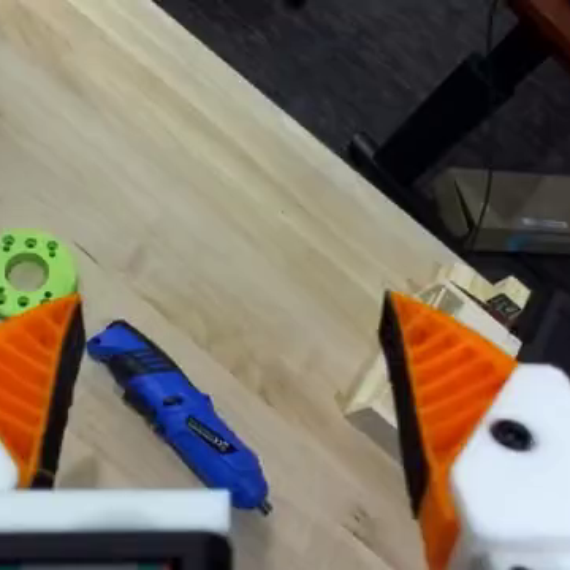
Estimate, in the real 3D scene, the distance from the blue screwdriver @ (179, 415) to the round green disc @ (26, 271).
Approx. 0.196 metres.
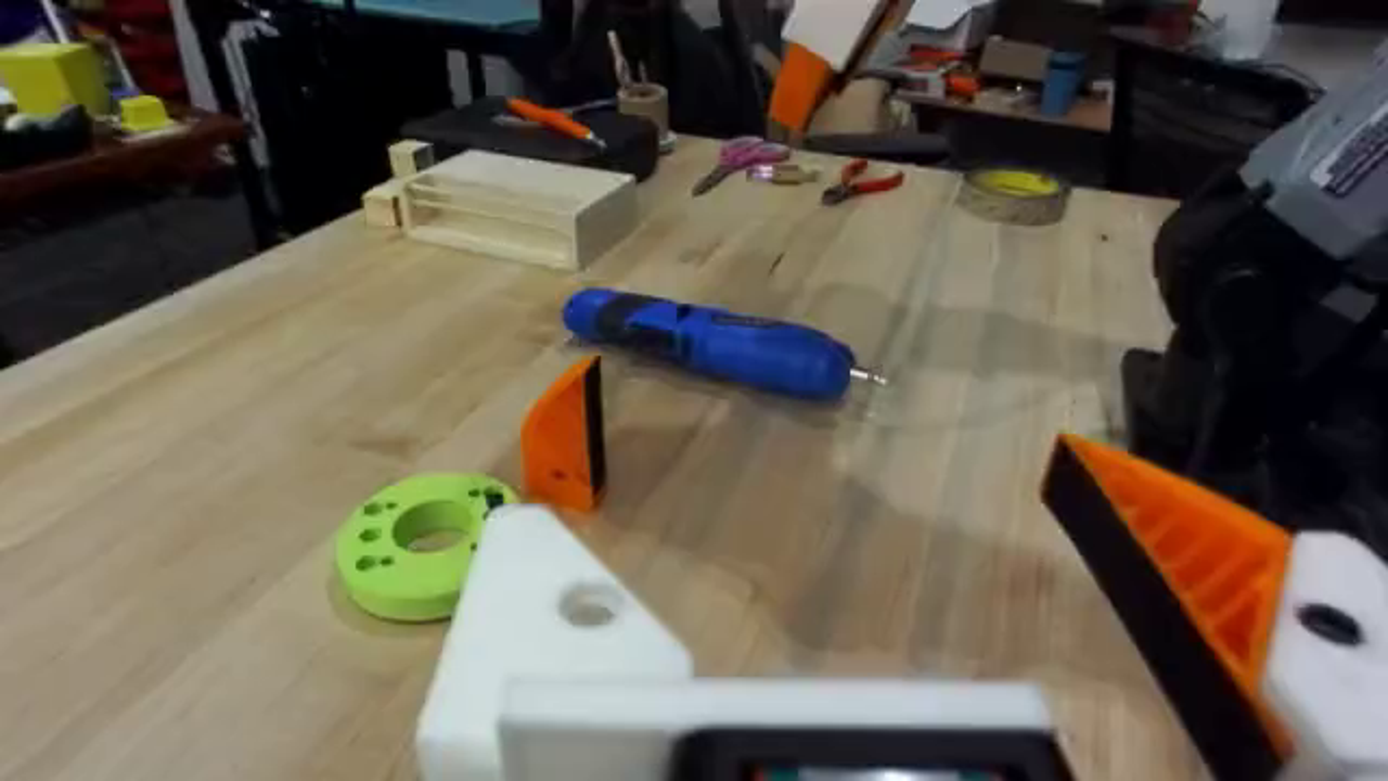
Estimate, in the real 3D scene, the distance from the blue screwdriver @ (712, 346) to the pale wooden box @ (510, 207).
Approx. 0.276 metres.
